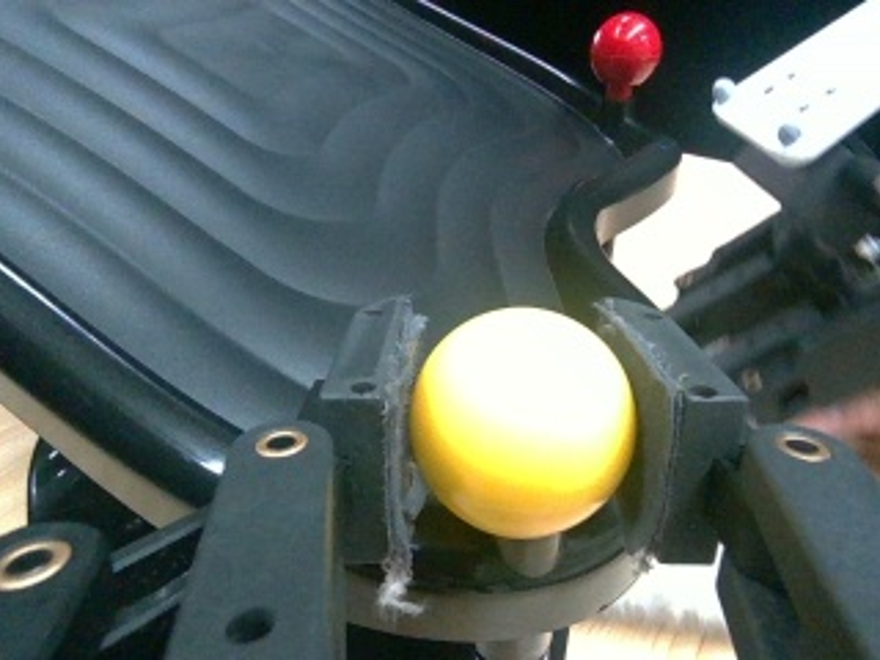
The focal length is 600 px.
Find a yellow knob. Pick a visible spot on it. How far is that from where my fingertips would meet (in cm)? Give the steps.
Where the fingertips would meet: pixel (504, 341), depth ≈ 11.2 cm
Yellow knob: pixel (523, 419), depth ≈ 8.0 cm
Forward = object depth − fingertip depth = 8.0 − 11.2 = -3.2 cm
Right of the fingertips ≈ 0.0 cm
Down from the fingertips ≈ 1.0 cm
Total distance = √(forward² + right² + down²) = √((-3.2)² + 0.0² + 1.0²) = 3.4 cm
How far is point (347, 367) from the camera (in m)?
0.084
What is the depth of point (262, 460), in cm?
6.9
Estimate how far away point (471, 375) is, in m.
0.085
